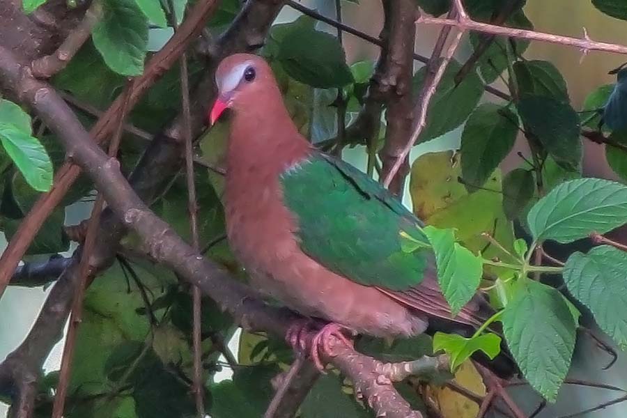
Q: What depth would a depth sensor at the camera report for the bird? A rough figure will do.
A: 0.64 meters
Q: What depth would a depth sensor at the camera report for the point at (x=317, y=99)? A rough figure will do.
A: 0.79 meters
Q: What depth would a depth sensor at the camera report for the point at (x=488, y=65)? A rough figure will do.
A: 0.73 meters
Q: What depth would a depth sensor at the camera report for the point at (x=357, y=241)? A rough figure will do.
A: 0.64 meters
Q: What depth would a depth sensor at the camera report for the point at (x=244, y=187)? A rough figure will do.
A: 0.66 meters
